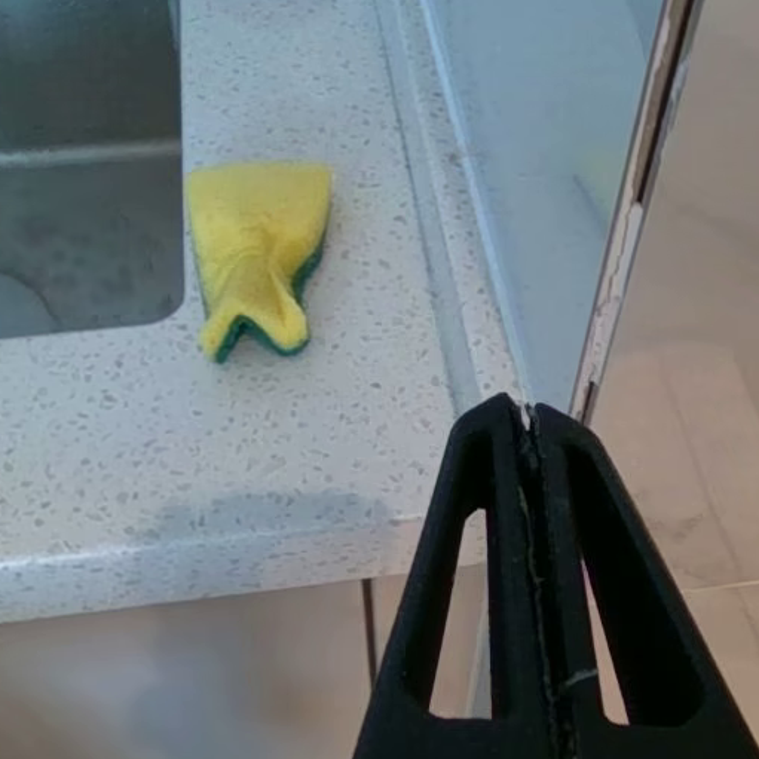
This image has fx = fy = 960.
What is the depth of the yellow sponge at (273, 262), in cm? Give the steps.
Real span ≈ 4.7 cm
Endpoints: (196, 262), (317, 262)
Span in pixels = 317 − 196 = 121 px
Distance = focal length × real span / span in pixels = 960 × 4.7 / 121 = 37.3 cm
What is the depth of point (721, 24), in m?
0.17
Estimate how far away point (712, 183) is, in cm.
19.6
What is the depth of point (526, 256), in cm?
29.1
